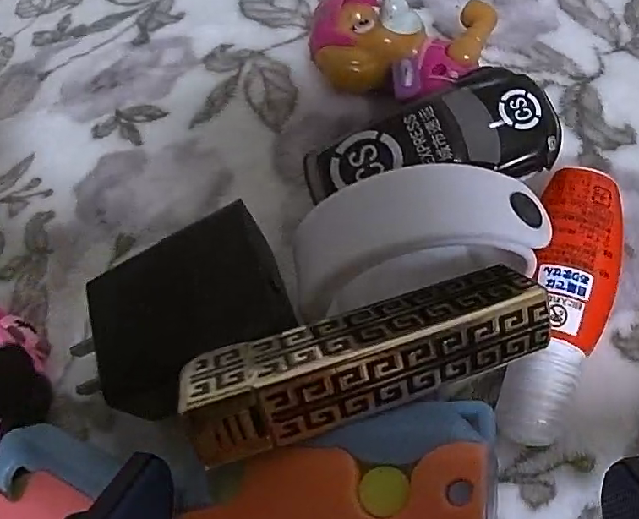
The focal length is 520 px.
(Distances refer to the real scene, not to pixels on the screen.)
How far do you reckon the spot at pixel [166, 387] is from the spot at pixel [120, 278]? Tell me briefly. Roughly 3.3 centimetres in a straight line.
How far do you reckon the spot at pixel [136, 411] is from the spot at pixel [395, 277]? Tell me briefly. Roughly 7.8 centimetres in a straight line.
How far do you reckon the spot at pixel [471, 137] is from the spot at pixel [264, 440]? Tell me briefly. Roughly 8.7 centimetres in a straight line.
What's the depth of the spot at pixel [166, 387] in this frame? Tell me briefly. That's 12.3 centimetres.
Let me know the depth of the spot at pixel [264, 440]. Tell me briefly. Around 9.9 centimetres.
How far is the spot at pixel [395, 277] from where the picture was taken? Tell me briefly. 11.1 centimetres from the camera.
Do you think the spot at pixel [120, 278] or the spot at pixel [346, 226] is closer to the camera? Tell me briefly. Should be the spot at pixel [346, 226].
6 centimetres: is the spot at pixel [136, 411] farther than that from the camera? Yes.
